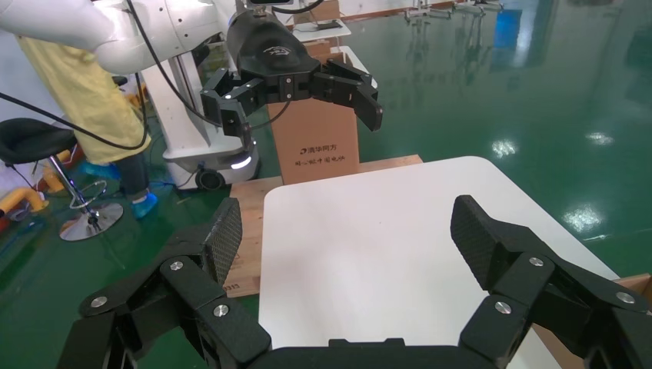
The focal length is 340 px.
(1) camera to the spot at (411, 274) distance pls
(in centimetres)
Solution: 56.8 cm
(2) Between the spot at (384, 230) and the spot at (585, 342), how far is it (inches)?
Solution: 22.5 in
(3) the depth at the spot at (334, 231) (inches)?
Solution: 26.0 in
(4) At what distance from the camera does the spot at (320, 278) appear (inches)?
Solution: 22.3 in
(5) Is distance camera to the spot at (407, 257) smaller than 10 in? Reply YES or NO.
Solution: NO
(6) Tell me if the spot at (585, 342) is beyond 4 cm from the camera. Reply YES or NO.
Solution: YES
